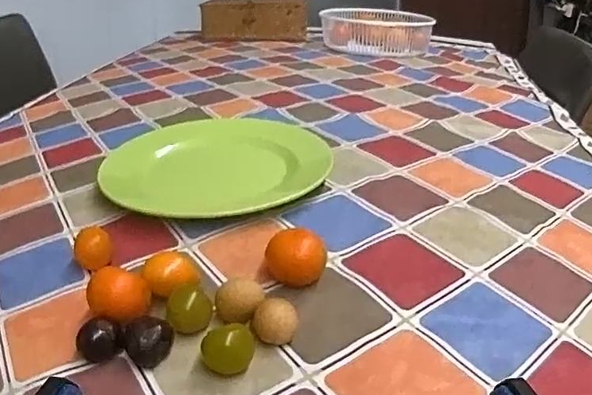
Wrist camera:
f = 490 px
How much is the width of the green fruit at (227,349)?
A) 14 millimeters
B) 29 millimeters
B
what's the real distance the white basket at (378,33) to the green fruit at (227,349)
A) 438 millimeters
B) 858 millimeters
B
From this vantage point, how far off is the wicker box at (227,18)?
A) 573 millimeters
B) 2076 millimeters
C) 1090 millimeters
C
